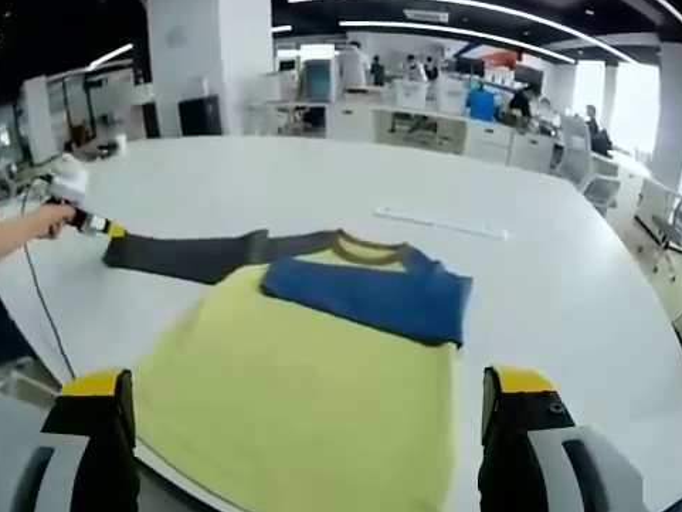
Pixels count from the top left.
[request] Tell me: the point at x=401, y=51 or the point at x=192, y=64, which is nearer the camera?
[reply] The point at x=192, y=64
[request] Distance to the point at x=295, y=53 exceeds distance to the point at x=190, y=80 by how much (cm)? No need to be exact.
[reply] Around 246 cm
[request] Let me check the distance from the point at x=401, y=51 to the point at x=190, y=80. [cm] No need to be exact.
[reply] Around 488 cm
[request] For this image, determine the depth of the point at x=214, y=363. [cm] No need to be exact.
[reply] Around 31 cm
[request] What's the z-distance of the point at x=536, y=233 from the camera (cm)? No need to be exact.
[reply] Around 59 cm
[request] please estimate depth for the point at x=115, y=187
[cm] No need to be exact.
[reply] Around 77 cm
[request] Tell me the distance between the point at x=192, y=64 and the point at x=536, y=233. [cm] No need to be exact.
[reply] Around 316 cm
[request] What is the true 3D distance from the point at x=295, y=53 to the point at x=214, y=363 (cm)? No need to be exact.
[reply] Around 614 cm
